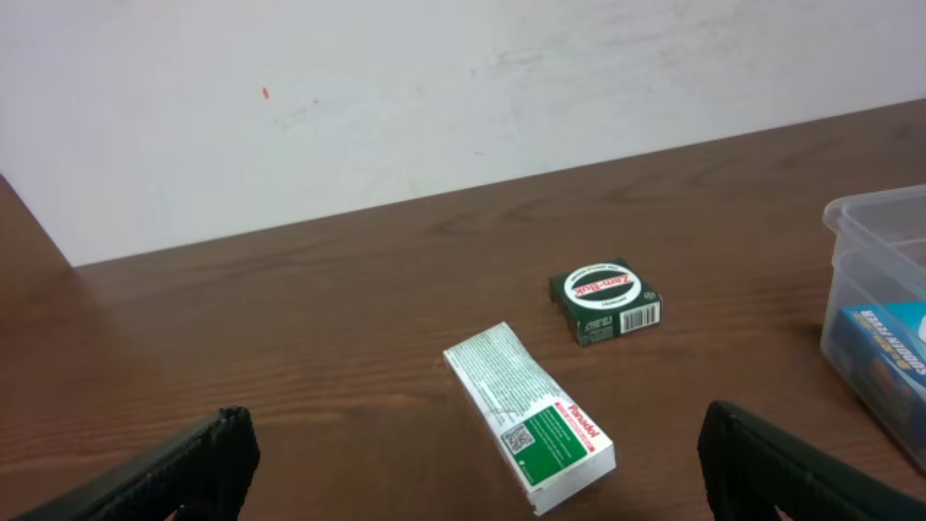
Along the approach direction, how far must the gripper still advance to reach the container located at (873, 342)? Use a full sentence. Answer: The approach depth from the fingertips to the container located at (873, 342) is about 0.132 m.
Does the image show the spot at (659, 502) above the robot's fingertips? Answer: No.
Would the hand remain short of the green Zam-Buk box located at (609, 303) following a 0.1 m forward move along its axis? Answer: Yes.
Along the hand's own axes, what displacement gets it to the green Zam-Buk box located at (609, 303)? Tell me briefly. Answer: You'd move 0.103 m right, 0.102 m down and 0.217 m forward.
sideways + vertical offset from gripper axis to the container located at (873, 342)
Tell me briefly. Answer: Shift 0.216 m right and 0.075 m down.
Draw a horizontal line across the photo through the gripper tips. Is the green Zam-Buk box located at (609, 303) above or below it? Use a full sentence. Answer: In the photo, the green Zam-Buk box located at (609, 303) is above the gripper tips.
